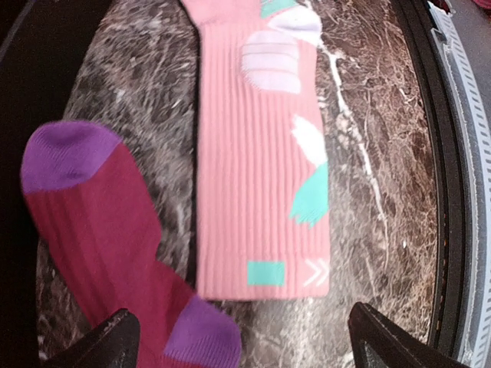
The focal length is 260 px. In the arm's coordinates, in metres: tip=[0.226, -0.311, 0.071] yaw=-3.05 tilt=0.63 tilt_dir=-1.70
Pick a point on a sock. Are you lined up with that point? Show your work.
Sock: at (87, 198)
Going straight down, the gripper lands at: (232, 299)
Gap right in the picture ~ -0.085 m
Gap up in the picture ~ 0.056 m
Picture right, in the arm's axes = (cos(yaw), sin(yaw)) = (cos(-3.05), sin(-3.05)) = (-0.996, -0.091)
Picture up, in the arm's axes = (-sin(yaw), cos(yaw)) = (0.091, -0.996)
Move = gap right * picture right + gap up * picture up = -0.085 * (-0.996, -0.091) + 0.056 * (0.091, -0.996) = (0.090, -0.048) m
Goal = tip + move = (0.226, -0.311) + (0.090, -0.048) = (0.316, -0.359) m
Distance to move = sqrt(0.090**2 + (-0.048)**2) = 0.102 m
Lined up (within 0.02 m)? 0.102 >= 0.02, so no
